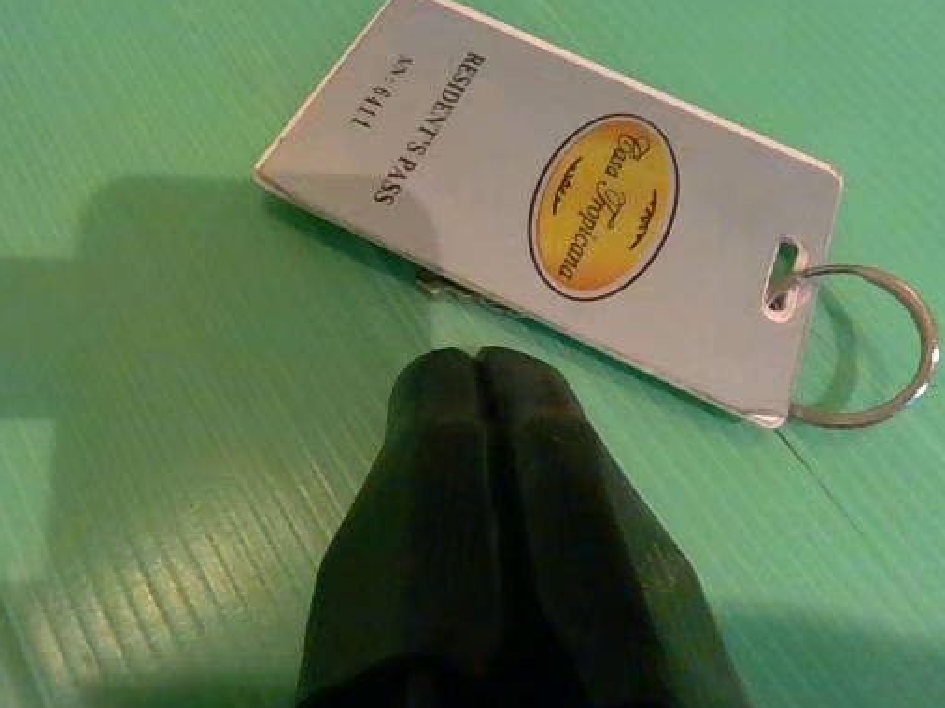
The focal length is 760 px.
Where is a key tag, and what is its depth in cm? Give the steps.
Position in the image: (564, 212)
Edges: (325, 80), (936, 360)
Apparent size = √((936 - 325)² + (360 - 80)²) = 672 px
True size ≈ 10.1 cm
Distance = focal length × true size / apparent size = 760 × 10.1 / 672 = 11.4 cm
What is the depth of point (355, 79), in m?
0.119
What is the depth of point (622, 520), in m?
0.071
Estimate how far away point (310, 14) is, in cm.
12.7
